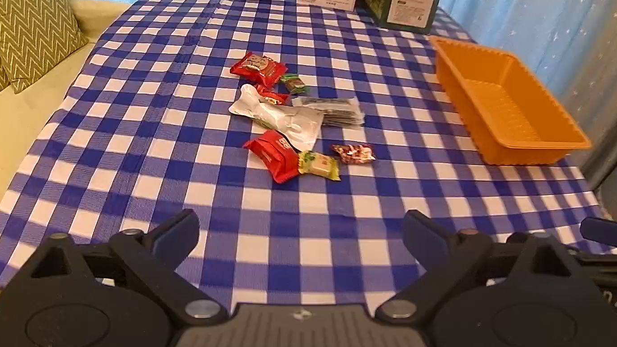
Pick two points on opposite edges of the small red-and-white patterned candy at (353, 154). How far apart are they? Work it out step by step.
Actual span ≈ 4.5 cm
Endpoints: (334, 154), (373, 154)
Apparent span = 373 − 334 = 39 px
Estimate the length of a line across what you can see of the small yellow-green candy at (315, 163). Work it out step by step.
Actual span ≈ 4.6 cm
Endpoints: (299, 160), (339, 169)
Apparent span = √((339 − 299)² + (169 − 160)²) = 41 px
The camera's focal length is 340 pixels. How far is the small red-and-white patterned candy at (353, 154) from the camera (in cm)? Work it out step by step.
Distance = focal length × actual span / apparent span = 340 × 4.5 / 39 = 39.2 cm
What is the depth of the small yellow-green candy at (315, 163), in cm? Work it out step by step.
Distance = focal length × actual span / apparent span = 340 × 4.6 / 41 = 38.1 cm
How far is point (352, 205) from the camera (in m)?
0.33
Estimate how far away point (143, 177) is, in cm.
31.9
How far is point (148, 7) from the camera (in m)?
0.62
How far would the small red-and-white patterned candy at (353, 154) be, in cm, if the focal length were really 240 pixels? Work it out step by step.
Distance = focal length × actual span / apparent span = 240 × 4.5 / 39 = 27.7 cm
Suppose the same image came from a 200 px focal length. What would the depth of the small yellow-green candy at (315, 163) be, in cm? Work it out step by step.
Distance = focal length × actual span / apparent span = 200 × 4.6 / 41 = 22.4 cm
